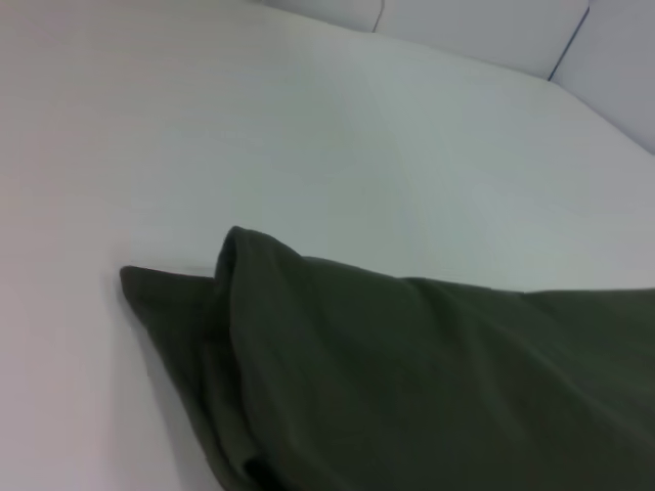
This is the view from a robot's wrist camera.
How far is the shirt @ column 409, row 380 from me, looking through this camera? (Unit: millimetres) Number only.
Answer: 301
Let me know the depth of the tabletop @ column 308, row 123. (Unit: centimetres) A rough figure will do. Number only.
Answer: 56
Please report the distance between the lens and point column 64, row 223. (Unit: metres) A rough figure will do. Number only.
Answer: 0.33
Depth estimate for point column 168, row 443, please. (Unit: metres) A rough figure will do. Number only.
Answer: 0.25
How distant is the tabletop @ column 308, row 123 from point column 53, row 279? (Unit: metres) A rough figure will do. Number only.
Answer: 0.31
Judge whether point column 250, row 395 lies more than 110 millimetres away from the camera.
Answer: yes
